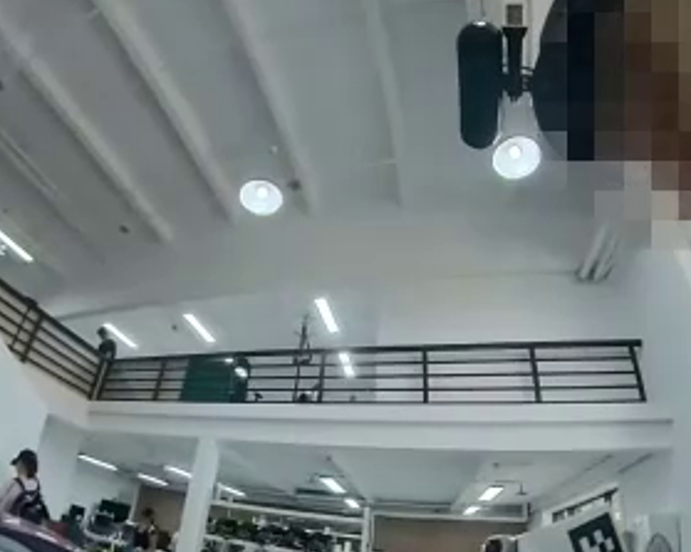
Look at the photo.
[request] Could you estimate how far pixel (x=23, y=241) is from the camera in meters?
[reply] 6.04 m
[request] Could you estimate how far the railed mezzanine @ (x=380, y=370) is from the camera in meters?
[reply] 4.65 m
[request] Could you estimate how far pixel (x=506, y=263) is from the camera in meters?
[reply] 5.46 m
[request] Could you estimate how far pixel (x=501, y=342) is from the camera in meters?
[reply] 4.54 m
